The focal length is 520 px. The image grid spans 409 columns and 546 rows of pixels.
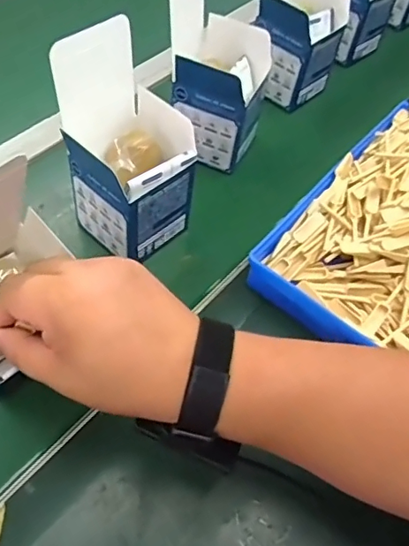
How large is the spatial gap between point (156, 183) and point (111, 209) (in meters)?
0.049

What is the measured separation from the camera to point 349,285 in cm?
47.3

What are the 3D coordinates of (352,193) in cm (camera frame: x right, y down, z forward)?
(14.5, -7.9, 51.7)

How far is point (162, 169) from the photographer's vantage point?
437 millimetres

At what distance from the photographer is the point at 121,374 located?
28.0 cm

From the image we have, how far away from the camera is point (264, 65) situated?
560 mm

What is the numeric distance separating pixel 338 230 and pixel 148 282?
0.257m

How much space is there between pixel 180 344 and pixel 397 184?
32.1cm

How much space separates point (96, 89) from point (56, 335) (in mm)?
241

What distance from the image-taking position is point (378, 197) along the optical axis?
1.665 feet

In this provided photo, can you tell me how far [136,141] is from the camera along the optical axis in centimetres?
45.6

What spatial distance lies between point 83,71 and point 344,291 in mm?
291

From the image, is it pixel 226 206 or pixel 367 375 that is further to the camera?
pixel 226 206

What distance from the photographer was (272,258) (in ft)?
1.578

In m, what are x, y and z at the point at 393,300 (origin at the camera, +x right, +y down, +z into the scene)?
(0.165, 0.025, 0.460)

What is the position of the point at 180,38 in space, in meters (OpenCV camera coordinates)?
(-0.024, -0.224, 0.498)

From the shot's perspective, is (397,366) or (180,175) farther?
(180,175)

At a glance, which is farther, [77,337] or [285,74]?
[285,74]

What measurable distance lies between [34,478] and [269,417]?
0.644 ft

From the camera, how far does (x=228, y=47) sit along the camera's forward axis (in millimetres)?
559

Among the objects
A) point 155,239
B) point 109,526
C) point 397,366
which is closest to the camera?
point 397,366

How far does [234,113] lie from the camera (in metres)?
0.525

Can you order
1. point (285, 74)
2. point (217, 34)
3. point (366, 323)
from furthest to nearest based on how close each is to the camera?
point (285, 74) → point (217, 34) → point (366, 323)
